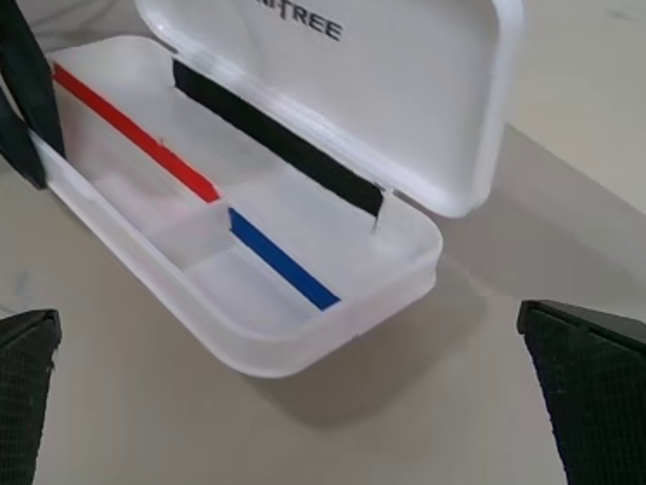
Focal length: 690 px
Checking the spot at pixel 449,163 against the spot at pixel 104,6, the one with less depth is the spot at pixel 449,163.
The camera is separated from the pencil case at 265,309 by 229 mm.
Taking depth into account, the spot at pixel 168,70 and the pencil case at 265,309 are 150 mm apart.
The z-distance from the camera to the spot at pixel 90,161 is 282 mm.
